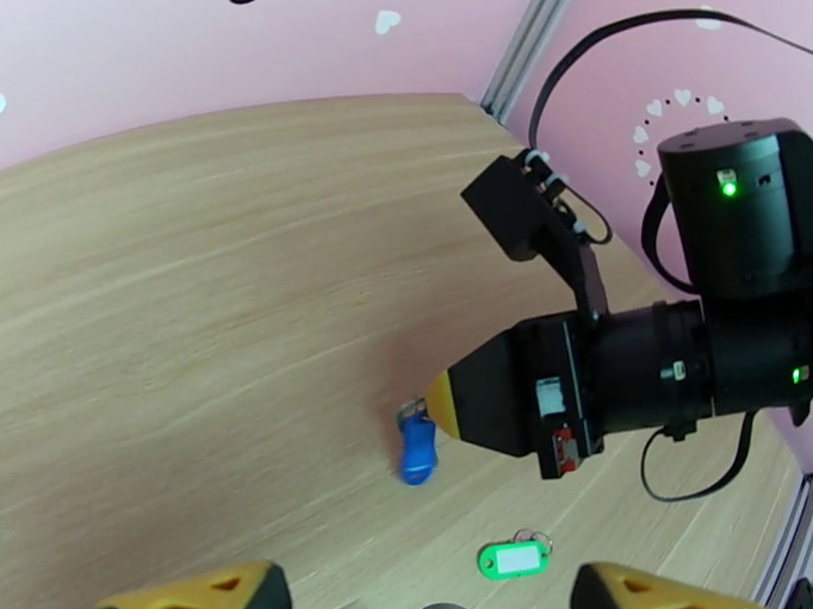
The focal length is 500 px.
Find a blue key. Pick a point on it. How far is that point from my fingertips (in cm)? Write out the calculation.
Where the fingertips would meet: at (442, 588), depth ≈ 9.0 cm
Blue key: at (417, 448), depth ≈ 29.0 cm
Forward = object depth - fingertip depth = 29.0 - 9.0 = 20.0 cm
Right of the fingertips ≈ -1.0 cm
Down from the fingertips ≈ 1.3 cm
Straight-line distance = √(forward² + right² + down²) = √(20.0² + (-1.0)² + 1.3²) = 20.1 cm
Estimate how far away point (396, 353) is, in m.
0.351
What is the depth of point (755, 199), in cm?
14.2
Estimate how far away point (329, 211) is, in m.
0.414
